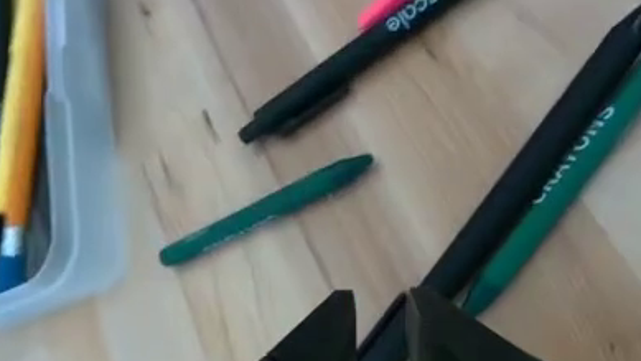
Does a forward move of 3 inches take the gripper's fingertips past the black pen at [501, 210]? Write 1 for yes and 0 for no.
1

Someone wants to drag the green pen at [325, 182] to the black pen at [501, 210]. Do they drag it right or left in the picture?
right

